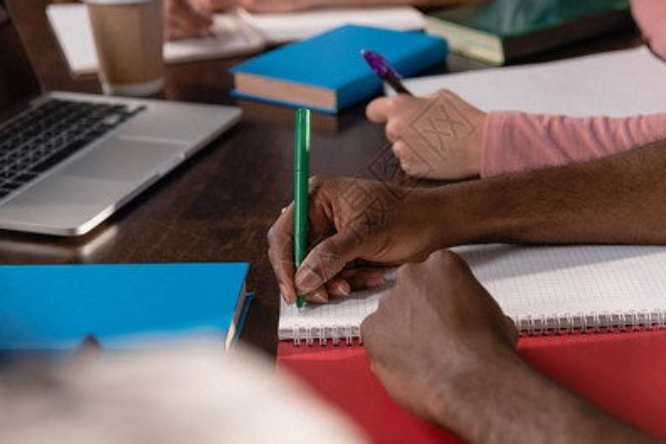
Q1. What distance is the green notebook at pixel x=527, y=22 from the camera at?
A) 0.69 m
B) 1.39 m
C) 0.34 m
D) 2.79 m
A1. B

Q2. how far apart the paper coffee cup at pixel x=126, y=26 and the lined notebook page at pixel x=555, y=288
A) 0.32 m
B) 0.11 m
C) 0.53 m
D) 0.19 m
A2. C

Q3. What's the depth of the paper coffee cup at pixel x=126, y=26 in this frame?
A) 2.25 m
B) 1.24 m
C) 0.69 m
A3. B

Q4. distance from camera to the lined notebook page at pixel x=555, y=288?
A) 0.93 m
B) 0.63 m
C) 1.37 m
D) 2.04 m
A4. A

